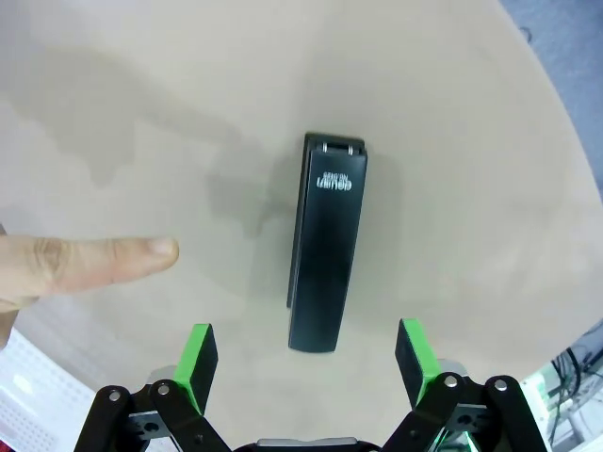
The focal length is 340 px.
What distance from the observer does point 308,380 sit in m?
0.280

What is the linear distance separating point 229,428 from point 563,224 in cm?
37.5

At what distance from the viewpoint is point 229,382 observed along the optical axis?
0.936 ft

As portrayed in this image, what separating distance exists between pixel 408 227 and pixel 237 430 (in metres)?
0.288

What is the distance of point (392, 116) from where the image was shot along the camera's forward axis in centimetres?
17.6

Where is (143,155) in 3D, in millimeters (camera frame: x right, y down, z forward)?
(-96, -46, 189)

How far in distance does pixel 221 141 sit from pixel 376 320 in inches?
6.50

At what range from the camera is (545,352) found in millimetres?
270

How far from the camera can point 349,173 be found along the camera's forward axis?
159 millimetres

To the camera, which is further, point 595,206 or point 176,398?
point 595,206

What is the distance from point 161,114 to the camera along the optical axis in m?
0.178

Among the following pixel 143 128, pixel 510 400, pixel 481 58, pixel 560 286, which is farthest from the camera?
pixel 560 286

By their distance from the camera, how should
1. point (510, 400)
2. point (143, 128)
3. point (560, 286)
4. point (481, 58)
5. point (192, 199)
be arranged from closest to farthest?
point (510, 400)
point (481, 58)
point (143, 128)
point (192, 199)
point (560, 286)

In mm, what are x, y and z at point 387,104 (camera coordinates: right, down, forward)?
(46, -69, 174)

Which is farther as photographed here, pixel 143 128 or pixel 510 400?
pixel 143 128

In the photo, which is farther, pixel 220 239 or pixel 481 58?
pixel 220 239

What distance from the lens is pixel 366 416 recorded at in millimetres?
308

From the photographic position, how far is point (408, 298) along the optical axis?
0.234 metres

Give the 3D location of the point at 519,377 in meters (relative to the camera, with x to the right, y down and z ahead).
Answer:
(0.228, 0.153, 0.286)

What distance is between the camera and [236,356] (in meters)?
0.267

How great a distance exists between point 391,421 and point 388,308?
6.54 inches

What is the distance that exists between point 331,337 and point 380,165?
0.103 m

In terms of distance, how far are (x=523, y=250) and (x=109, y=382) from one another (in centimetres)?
40.7
